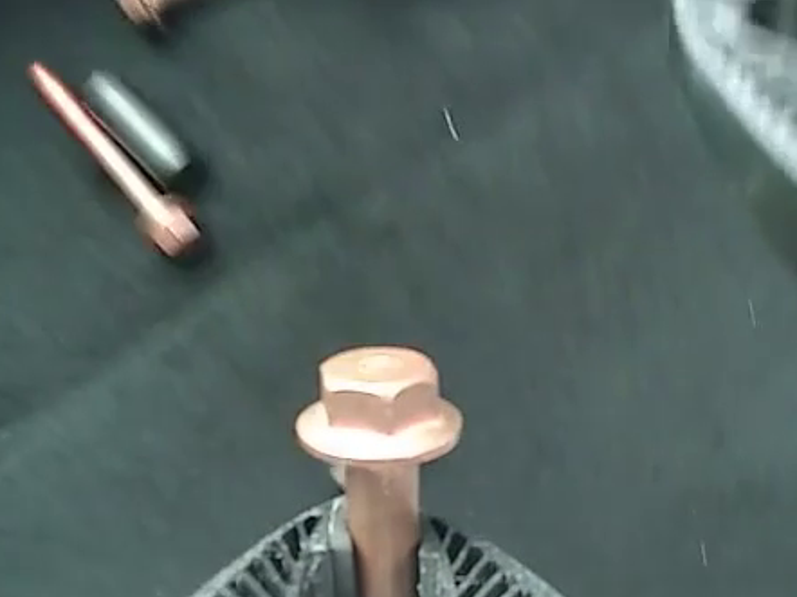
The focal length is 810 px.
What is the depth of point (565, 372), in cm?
30.5
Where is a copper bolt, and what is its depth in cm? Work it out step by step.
Position in the image: (164, 220)
Edge pixels: (29, 68), (189, 246)
Size in pixels = sqrt((189 - 29)^2 + (246 - 68)^2) = 239 px
Physical size: about 8.4 cm
Distance = focal length * physical size / size in pixels = 810 * 8.4 / 239 = 28.5 cm
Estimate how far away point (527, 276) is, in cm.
30.4
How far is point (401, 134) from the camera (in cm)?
29.4
